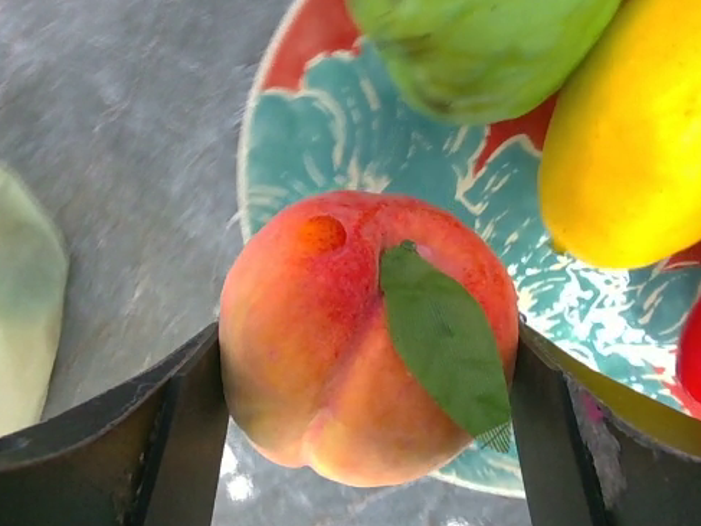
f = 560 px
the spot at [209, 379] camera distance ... 12.3 cm
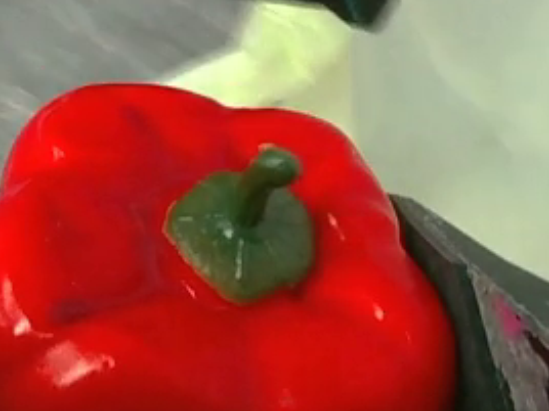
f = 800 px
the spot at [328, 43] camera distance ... 22.1 cm
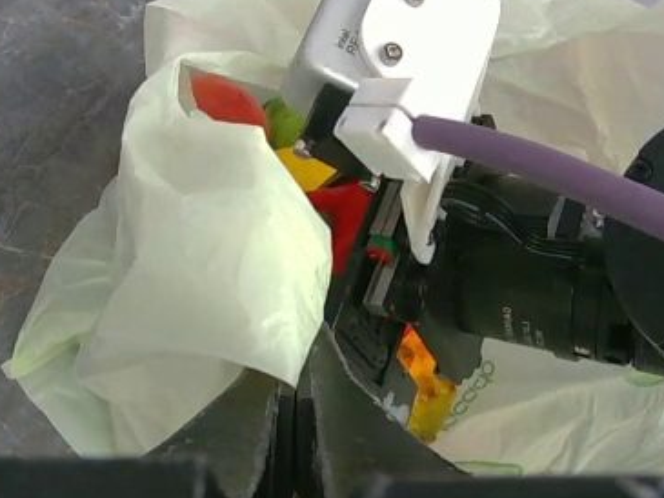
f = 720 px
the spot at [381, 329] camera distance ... 22.5 cm
